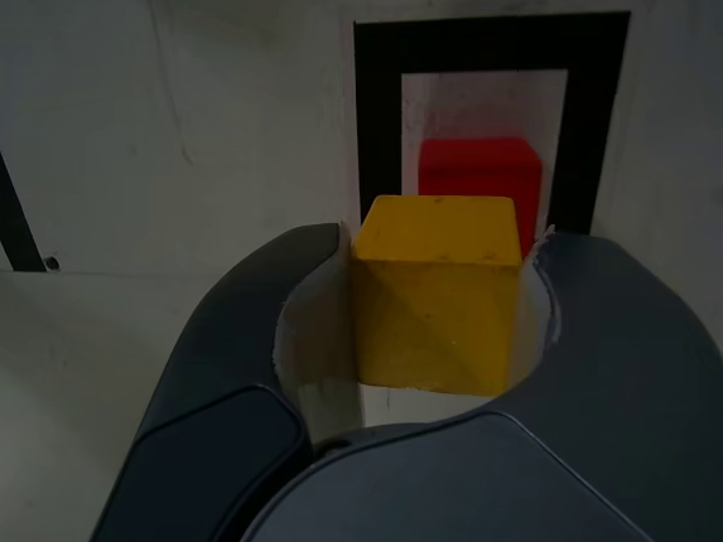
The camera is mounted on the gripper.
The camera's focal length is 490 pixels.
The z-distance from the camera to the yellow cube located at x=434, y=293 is 11 cm.
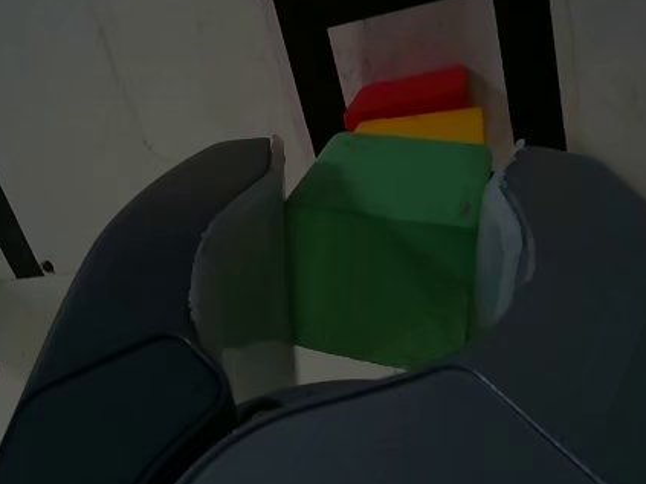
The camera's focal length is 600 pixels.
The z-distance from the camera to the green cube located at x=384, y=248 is 10 cm.
